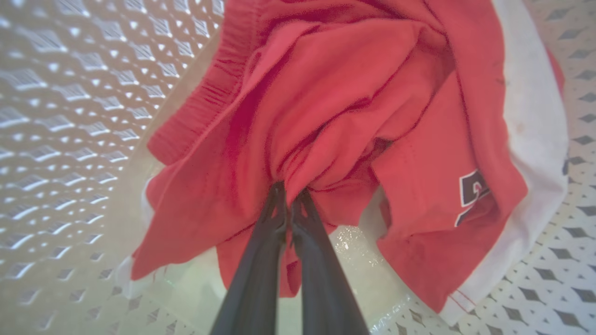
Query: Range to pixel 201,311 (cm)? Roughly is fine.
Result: 14 cm
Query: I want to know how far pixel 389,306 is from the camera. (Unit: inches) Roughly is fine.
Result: 6 in
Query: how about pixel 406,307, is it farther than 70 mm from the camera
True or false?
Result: true
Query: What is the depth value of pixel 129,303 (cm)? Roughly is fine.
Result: 12 cm
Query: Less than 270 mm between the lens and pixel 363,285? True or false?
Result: true
